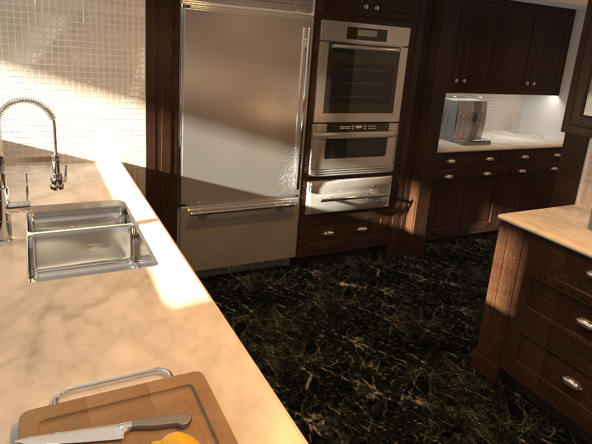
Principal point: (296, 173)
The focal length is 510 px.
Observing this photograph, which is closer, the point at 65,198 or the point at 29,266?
the point at 29,266

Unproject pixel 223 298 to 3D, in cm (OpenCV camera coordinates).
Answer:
(-48, 83, 340)

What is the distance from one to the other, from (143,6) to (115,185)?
1.06 metres

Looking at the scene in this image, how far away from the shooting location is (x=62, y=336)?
52.7 inches

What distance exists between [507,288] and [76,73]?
2.60m

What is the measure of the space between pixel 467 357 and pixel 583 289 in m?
0.91

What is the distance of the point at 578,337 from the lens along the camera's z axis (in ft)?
7.59

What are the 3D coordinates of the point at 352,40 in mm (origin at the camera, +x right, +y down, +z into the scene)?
(400, -935, 3589)

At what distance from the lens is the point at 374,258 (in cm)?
422

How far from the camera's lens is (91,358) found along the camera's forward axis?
1.26 meters

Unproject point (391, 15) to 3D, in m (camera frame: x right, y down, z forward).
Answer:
(0.69, -1.14, 3.68)

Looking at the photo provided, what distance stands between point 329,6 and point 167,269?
2.33 metres

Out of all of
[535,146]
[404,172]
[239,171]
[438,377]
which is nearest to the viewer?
[438,377]

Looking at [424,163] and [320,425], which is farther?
[424,163]

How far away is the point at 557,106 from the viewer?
5167mm

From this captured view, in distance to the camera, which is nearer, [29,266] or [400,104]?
[29,266]

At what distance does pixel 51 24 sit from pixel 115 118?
599 mm

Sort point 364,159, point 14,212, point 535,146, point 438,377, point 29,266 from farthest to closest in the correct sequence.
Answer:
point 535,146, point 364,159, point 438,377, point 29,266, point 14,212

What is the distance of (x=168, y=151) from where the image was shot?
3.20m

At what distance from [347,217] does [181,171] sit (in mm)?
1383

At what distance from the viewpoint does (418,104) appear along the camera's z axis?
4011 millimetres

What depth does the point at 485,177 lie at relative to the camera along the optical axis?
4.58m

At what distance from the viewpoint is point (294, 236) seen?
150 inches
